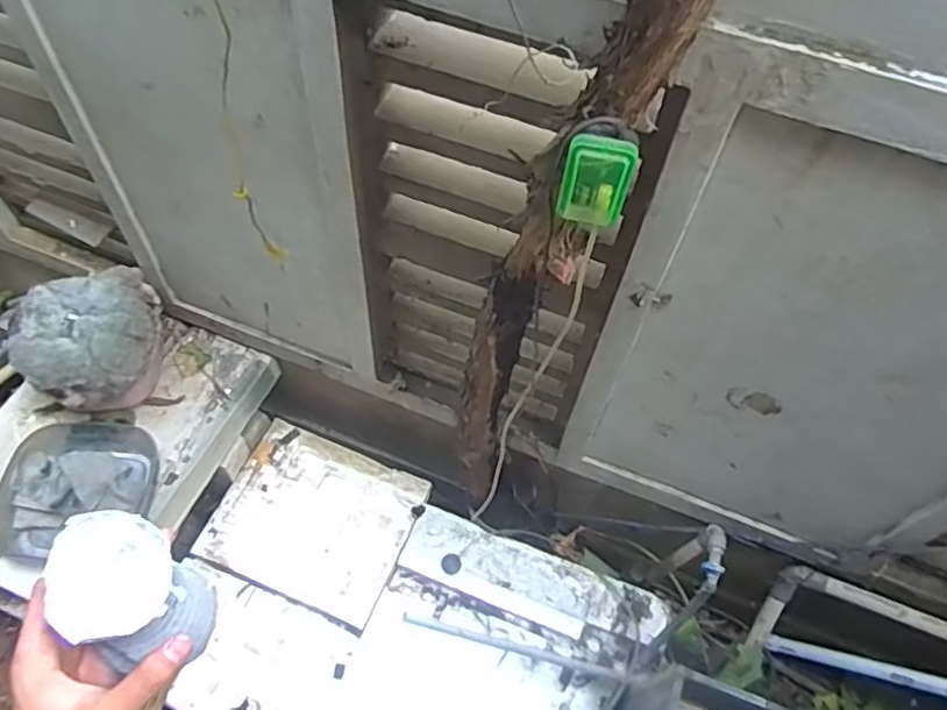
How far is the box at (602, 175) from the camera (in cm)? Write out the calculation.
Opposite edges: (605, 135), (585, 227)
True size: about 8.5 cm
Size in pixels = sqrt((605 - 585)^2 + (227 - 135)^2) = 94 px
Focal length: about 700 px
Distance = focal length * true size / size in pixels = 700 * 8.5 / 94 = 63.3 cm
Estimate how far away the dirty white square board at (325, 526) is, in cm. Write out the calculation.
Opposite edges: (231, 486), (397, 560)
True size: about 37.0 cm
Size in pixels = sqrt((397 - 231)^2 + (560 - 486)^2) = 182 px
Distance = focal length * true size / size in pixels = 700 * 37.0 / 182 = 142.3 cm
